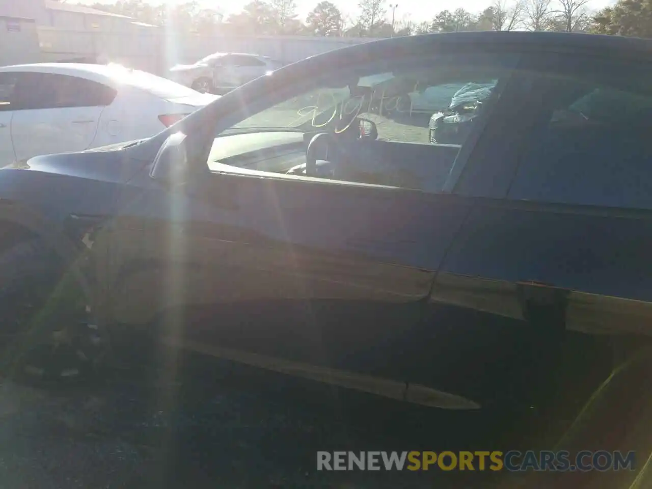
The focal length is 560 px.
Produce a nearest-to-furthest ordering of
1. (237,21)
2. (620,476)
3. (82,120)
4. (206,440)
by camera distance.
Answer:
1. (620,476)
2. (206,440)
3. (82,120)
4. (237,21)

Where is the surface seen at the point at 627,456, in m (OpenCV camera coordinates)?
(0.88, 0.62, 1.62)

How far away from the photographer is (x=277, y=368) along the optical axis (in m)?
2.14

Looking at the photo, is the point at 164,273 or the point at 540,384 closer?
the point at 540,384

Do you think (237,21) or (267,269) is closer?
(267,269)

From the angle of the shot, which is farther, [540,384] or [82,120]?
[82,120]

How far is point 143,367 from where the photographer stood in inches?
96.3

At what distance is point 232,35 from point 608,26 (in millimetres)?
21500

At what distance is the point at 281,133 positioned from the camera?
2.75 m

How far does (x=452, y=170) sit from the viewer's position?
75.7 inches

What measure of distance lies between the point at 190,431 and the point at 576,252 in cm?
177

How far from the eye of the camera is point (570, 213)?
1709 mm

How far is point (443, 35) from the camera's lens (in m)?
1.99

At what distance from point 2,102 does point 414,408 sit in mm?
5452

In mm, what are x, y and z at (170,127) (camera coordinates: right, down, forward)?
(-656, -494, 2357)

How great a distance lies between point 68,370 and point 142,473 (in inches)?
25.9

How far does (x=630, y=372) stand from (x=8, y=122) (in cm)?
562

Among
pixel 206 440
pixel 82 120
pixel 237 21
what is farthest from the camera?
pixel 237 21

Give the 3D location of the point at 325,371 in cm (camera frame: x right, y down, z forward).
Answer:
(0, 47, 205)

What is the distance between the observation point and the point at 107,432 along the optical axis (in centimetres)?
247

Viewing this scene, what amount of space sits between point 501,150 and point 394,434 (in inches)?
43.0

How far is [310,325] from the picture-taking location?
80.4 inches

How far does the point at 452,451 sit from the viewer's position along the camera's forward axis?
6.59 ft
